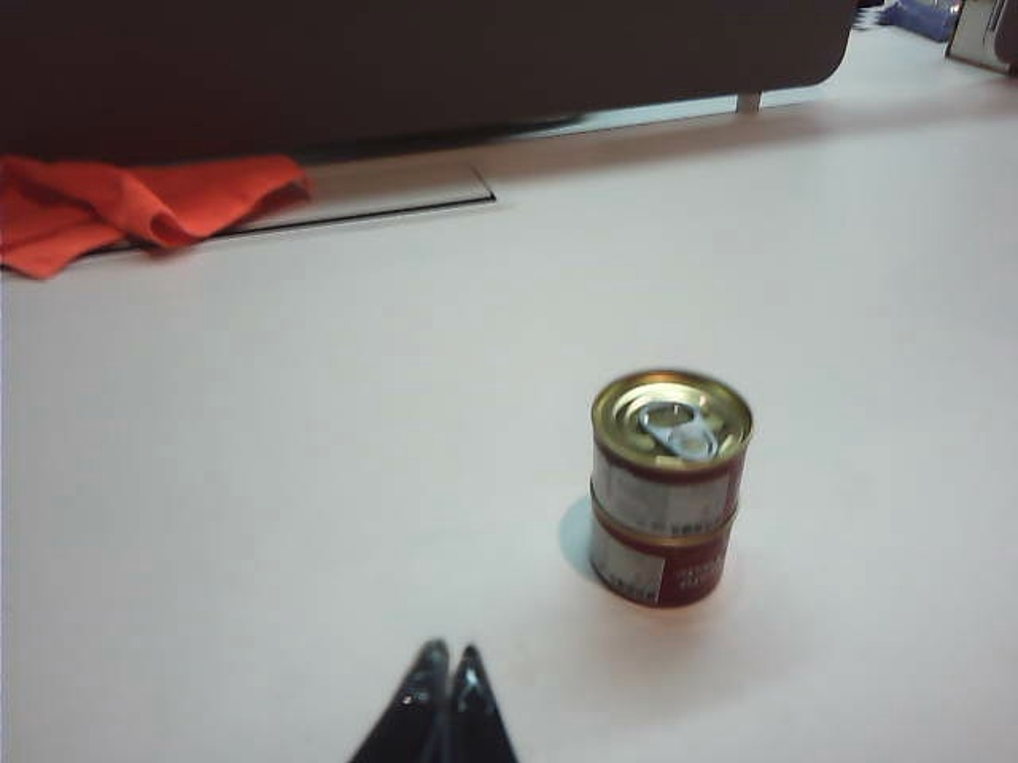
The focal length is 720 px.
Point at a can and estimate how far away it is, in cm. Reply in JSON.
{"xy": [673, 429], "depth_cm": 23.8}
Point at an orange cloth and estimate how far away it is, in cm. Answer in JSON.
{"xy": [66, 210], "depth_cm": 55.4}
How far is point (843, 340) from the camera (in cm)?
41.1
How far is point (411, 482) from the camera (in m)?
0.33
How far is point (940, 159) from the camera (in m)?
0.64
